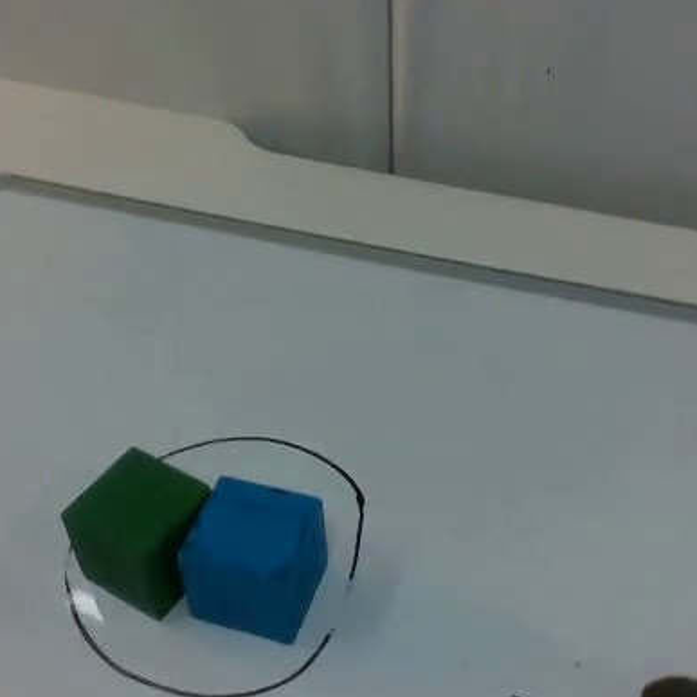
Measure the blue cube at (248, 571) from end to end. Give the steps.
Physical span ≈ 6.5 cm
Edge pixels: (233, 627), (272, 488)
Span in pixels = sqrt((272 - 233)^2 + (627 - 488)^2) = 144 px
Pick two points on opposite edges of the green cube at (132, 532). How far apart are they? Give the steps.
Physical span ≈ 6.4 cm
Edge pixels: (104, 587), (169, 465)
Span in pixels = sqrt((169 - 104)^2 + (587 - 465)^2) = 138 px
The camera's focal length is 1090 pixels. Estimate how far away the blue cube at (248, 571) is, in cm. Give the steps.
Depth = focal length * physical span / span in pixels = 1090 * 6.5 / 144 = 49.2 cm
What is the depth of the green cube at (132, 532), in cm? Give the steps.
Depth = focal length * physical span / span in pixels = 1090 * 6.4 / 138 = 50.6 cm
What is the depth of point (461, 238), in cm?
70.2
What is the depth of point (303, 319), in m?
0.65
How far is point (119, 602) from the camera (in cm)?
51.2
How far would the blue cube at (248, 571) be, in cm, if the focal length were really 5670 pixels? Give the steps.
Depth = focal length * physical span / span in pixels = 5670 * 6.5 / 144 = 255.9 cm
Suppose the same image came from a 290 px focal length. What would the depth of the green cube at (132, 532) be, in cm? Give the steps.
Depth = focal length * physical span / span in pixels = 290 * 6.4 / 138 = 13.4 cm
